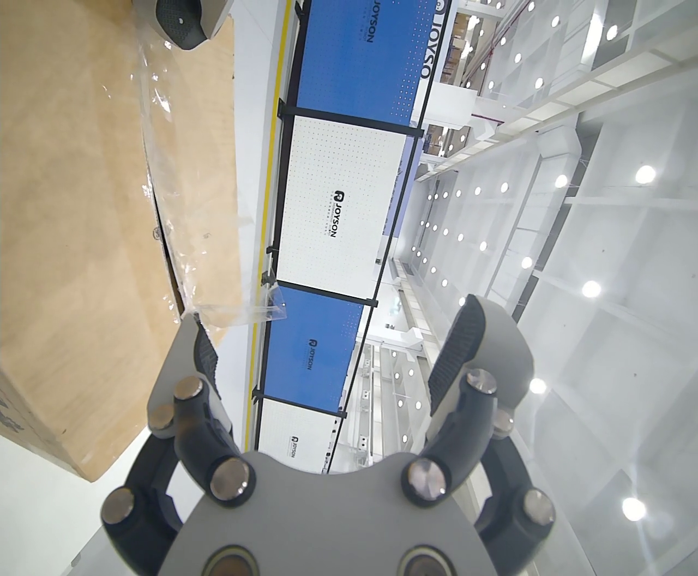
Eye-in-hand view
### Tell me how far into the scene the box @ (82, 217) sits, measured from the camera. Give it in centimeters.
Looks like 14.2 centimeters.

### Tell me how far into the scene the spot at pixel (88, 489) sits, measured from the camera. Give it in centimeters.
Looks like 37.5 centimeters.

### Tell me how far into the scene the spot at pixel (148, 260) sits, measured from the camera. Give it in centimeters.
Looks like 19.6 centimeters.

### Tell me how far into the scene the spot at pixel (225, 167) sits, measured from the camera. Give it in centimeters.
Looks like 26.6 centimeters.

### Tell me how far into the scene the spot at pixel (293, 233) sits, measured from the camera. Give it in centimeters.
Looks like 252.8 centimeters.

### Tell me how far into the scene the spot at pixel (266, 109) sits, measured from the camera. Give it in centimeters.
Looks like 194.1 centimeters.

